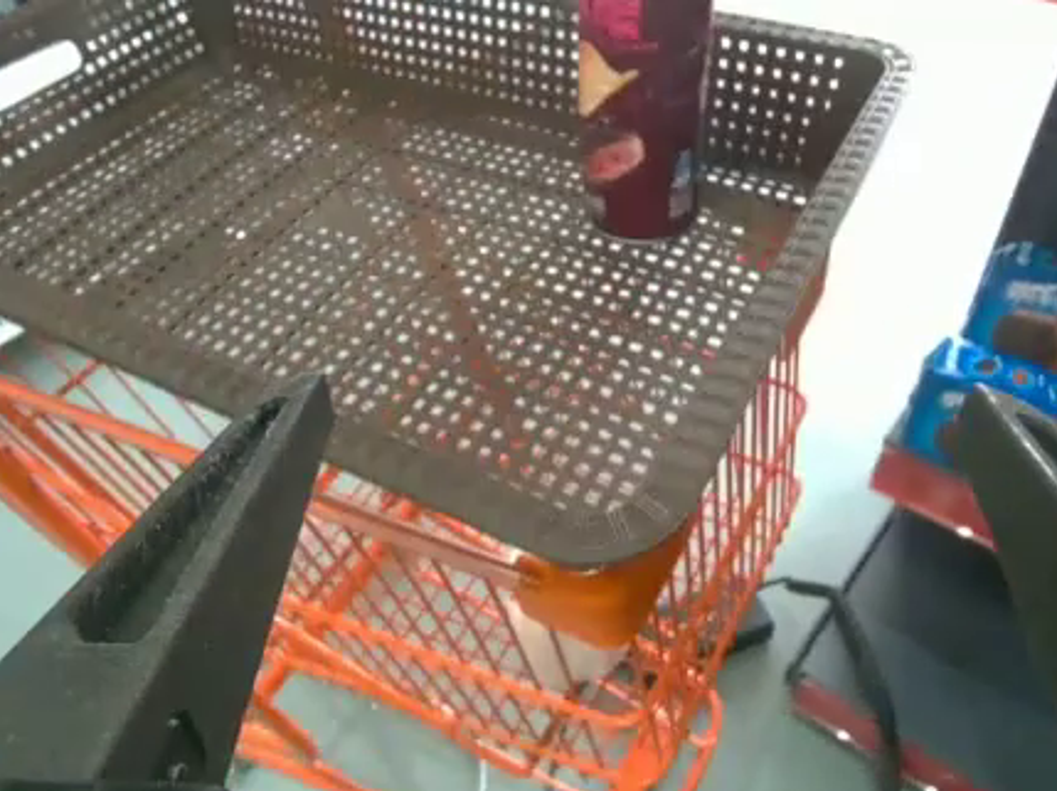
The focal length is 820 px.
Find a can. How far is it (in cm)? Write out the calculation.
Pixel: (631, 176)
Opposite edges: (582, 119), (700, 119)
Size in the image = 700 − 582 = 118 px
Actual size ≈ 6.2 cm
Distance = focal length × actual size / size in the image = 820 × 6.2 / 118 = 43.1 cm
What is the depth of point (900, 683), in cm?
101.6
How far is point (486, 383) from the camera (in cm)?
41.5
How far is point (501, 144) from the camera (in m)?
0.549
